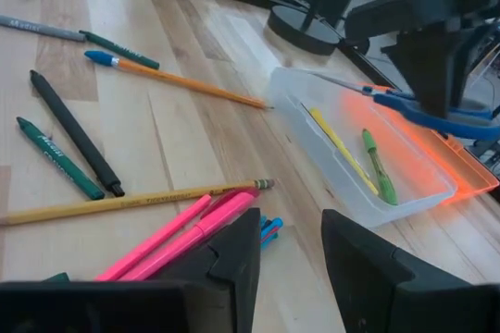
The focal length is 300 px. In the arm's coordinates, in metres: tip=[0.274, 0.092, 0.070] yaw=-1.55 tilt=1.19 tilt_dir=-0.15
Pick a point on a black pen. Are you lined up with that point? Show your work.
Black pen: at (109, 180)
Where the gripper would land, going straight down: (216, 314)
Offset right in the picture: about -0.083 m
Offset up in the picture: about 0.071 m
Picture right, in the arm's axes = (cos(yaw), sin(yaw)) = (cos(-1.55), sin(-1.55)) = (0.021, -1.000)
Picture up, in the arm's axes = (-sin(yaw), cos(yaw)) = (1.000, 0.021)
Move = offset right * picture right + offset up * picture up = -0.083 * (0.021, -1.000) + 0.071 * (1.000, 0.021) = (0.069, 0.084) m
Goal = tip + move = (0.274, 0.092) + (0.069, 0.084) = (0.343, 0.176) m
Distance to move = sqrt(0.069^2 + 0.084^2) = 0.109 m
Lined up (within 0.02 m)? 0.109 >= 0.02, so no
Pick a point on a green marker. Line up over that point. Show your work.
Green marker: at (42, 141)
Where the gripper would land, going straight down: (216, 314)
Offset right in the picture: about -0.132 m
Offset up in the picture: about 0.090 m
Picture right, in the arm's axes = (cos(yaw), sin(yaw)) = (cos(-1.55), sin(-1.55)) = (0.021, -1.000)
Picture up, in the arm's axes = (-sin(yaw), cos(yaw)) = (1.000, 0.021)
Move = offset right * picture right + offset up * picture up = -0.132 * (0.021, -1.000) + 0.090 * (1.000, 0.021) = (0.087, 0.134) m
Goal = tip + move = (0.274, 0.092) + (0.087, 0.134) = (0.361, 0.226) m
Distance to move = sqrt(0.087^2 + 0.134^2) = 0.160 m
Lined up before moving (within 0.02 m)? 0.160 >= 0.02, so no
